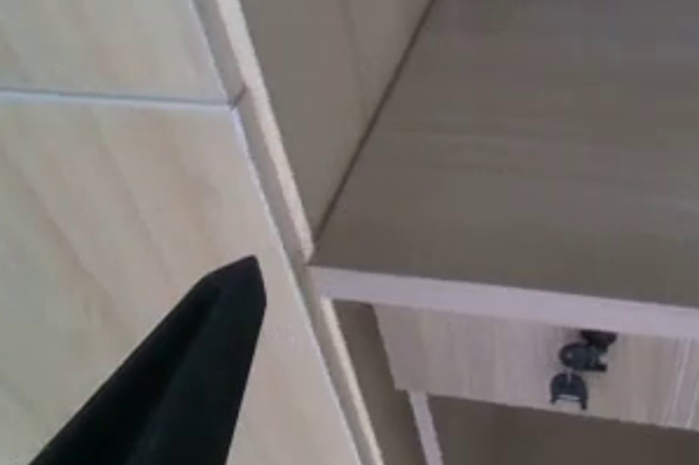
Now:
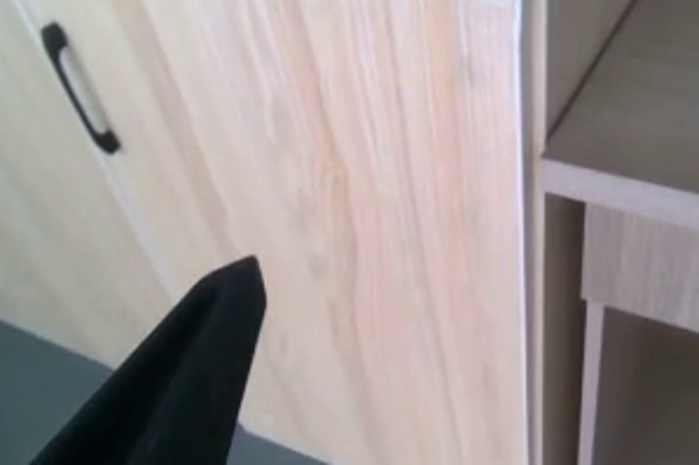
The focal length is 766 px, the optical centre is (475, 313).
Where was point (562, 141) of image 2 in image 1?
[331, 240]
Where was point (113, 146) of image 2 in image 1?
out of view
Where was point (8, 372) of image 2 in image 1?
out of view
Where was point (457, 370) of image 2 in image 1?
out of view
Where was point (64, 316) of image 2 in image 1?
out of view
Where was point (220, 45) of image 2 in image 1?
out of view
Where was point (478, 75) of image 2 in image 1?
[216, 191]
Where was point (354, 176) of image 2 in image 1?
[119, 302]
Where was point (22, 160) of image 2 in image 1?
out of view
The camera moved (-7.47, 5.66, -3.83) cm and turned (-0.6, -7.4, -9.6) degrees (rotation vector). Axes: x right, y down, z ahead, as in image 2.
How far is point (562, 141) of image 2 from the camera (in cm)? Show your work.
Match in image 1: (331, 240)
Lens distortion: small
Without the rotation = (331, 240) rotated by (0.6, 7.4, 9.6) degrees = (446, 219)
Parallax in x = 446 - 562 = -116 px
Pixels from centre = 446 - 475 = -29 px
Depth = (focal length * move right - pixels from centre * move ahead) / parallax = (766 * (-7.47) - (-29) * (-3.83)) / (-116) = (-5722.02 - 111.07) / (-116) = -5833.09 / (-116) = 50.3 cm
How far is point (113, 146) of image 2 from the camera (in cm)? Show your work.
Match in image 1: out of view, so can't triangulate
Depth ≈ 65.6 cm
